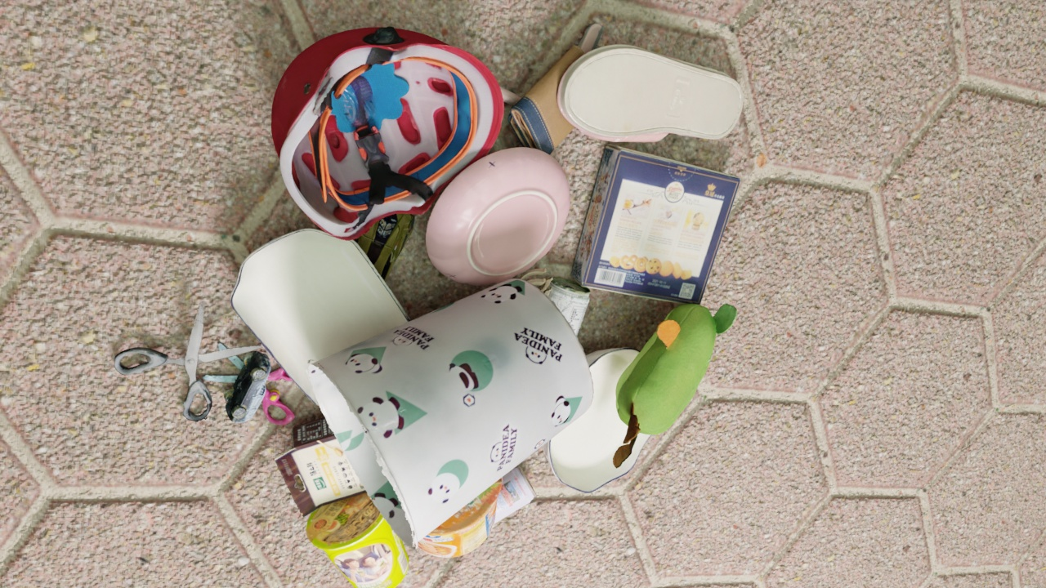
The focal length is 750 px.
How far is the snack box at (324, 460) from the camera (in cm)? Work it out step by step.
Edge pixels: (295, 425), (336, 500)
Real size across the view ≈ 10.7 cm
Apparent size = √((336 - 295)² + (500 - 425)²) = 85 px
Depth = focal length · real size / apparent size = 750 · 10.7 / 85 = 94.4 cm
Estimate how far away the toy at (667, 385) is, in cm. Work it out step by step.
Edge pixels: (732, 306), (613, 464)
Real size across the view ≈ 25.6 cm
Apparent size = √((732 - 613)² + (464 - 306)²) = 198 px
Depth = focal length · real size / apparent size = 750 · 25.6 / 198 = 97.0 cm
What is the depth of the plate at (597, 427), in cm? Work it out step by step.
Edge pixels: (636, 350), (573, 489)
Real size across the view ≈ 20.6 cm
Apparent size = √((636 - 573)² + (489 - 350)²) = 153 px
Depth = focal length · real size / apparent size = 750 · 20.6 / 153 = 101.0 cm
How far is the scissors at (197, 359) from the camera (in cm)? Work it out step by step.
Edge pixels: (116, 354), (206, 418)
Real size across the view ≈ 12.9 cm
Apparent size = √((206 - 116)² + (418 - 354)²) = 110 px
Depth = focal length · real size / apparent size = 750 · 12.9 / 110 = 88.0 cm
